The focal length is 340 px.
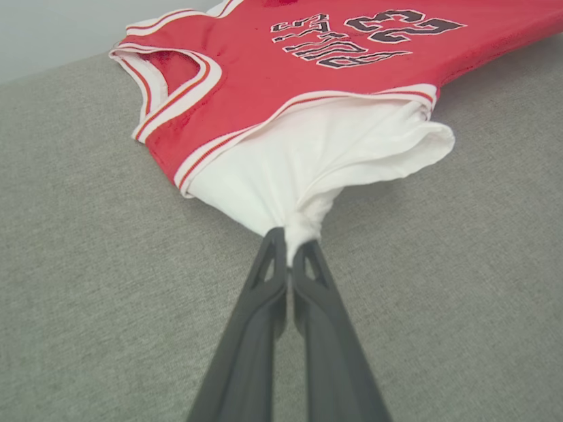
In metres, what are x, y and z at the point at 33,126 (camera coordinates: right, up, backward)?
(-0.203, 0.070, -0.282)

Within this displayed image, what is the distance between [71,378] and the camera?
0.166 metres

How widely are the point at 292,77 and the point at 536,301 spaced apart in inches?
9.22

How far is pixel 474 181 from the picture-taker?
0.219 m

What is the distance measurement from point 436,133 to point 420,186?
0.070m

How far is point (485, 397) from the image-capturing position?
0.157 metres

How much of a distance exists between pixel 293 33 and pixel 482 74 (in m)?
0.186

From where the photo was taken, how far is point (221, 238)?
0.203m

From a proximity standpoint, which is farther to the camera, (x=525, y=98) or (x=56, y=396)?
(x=525, y=98)

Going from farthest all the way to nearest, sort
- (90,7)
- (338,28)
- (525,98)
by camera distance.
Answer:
(90,7) > (338,28) > (525,98)

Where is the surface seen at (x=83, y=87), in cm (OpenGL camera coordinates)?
(-18.0, 11.3, -31.3)

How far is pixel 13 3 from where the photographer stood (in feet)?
1.448

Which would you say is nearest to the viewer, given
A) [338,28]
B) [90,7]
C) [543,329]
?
[543,329]

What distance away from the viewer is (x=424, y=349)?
0.549 ft

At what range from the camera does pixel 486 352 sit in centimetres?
16.7

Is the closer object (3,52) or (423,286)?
(423,286)

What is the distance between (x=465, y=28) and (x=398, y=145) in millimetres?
249

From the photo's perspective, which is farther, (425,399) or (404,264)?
(404,264)

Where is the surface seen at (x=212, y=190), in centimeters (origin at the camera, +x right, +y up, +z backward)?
(-3.5, 1.1, -17.6)

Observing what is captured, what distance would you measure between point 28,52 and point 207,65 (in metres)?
0.365

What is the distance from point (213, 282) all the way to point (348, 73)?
200 mm

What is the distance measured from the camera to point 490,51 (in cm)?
26.6

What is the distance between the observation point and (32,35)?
0.472 m
